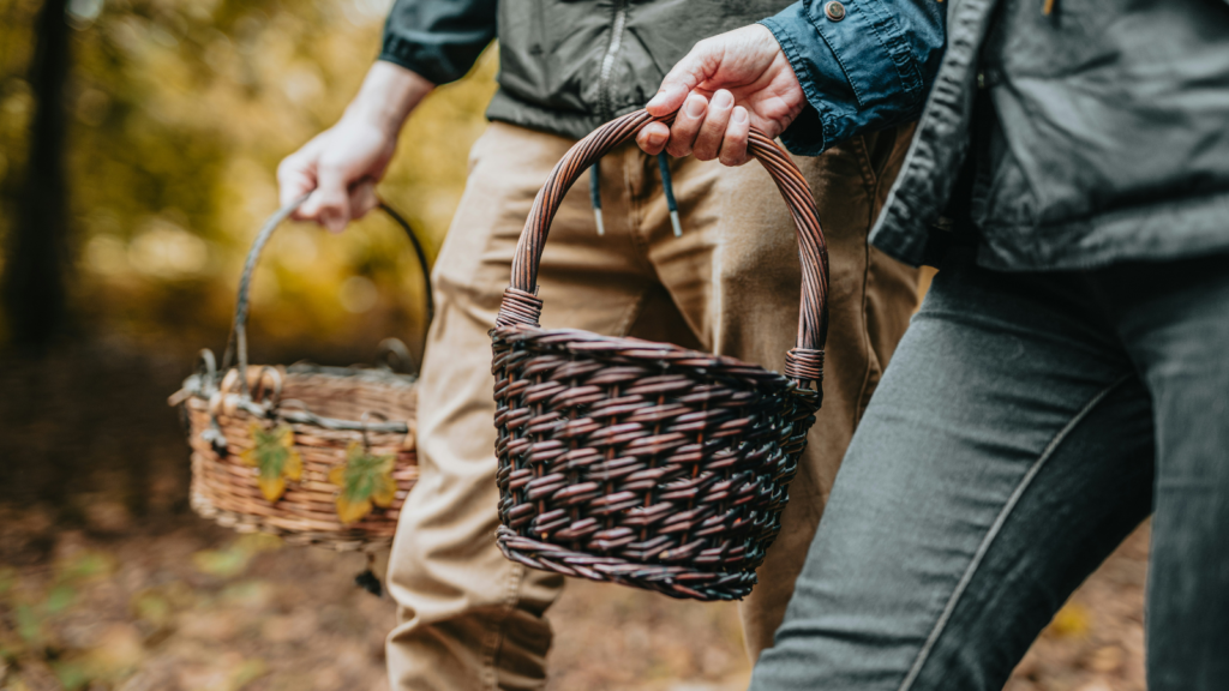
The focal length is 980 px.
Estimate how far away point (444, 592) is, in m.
1.03
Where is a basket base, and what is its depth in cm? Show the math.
Position in the image: (625, 570)
Opposite edges: (501, 547), (749, 592)
Span in pixels = √((749 - 501)² + (592 - 547)²) = 252 px
Actual span ≈ 18.5 cm
Distance from the camera = focal length · actual span / span in pixels = 980 · 18.5 / 252 = 71.9 cm
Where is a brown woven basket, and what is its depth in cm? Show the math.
Position in the image: (649, 425)
Opposite edges: (630, 583), (671, 118)
Span in pixels = √((671 - 630)² + (583 - 118)²) = 467 px
Actual span ≈ 34.1 cm
Distance from the camera = focal length · actual span / span in pixels = 980 · 34.1 / 467 = 71.6 cm
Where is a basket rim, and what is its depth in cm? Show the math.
Position in the image: (641, 353)
Opposite edges: (493, 329), (810, 390)
Span in pixels = √((810 - 493)² + (390 - 329)²) = 323 px
Actual span ≈ 22.8 cm
Distance from the camera = focal length · actual span / span in pixels = 980 · 22.8 / 323 = 69.2 cm
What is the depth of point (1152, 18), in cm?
62.6
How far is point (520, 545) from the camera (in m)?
0.73
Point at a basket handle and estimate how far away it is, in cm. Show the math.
Position in the image: (780, 175)
Opposite edges: (534, 206), (827, 265)
Span in pixels = √((827 - 534)² + (265 - 206)²) = 299 px
Actual span ≈ 24.5 cm
Distance from the camera = focal length · actual span / span in pixels = 980 · 24.5 / 299 = 80.3 cm
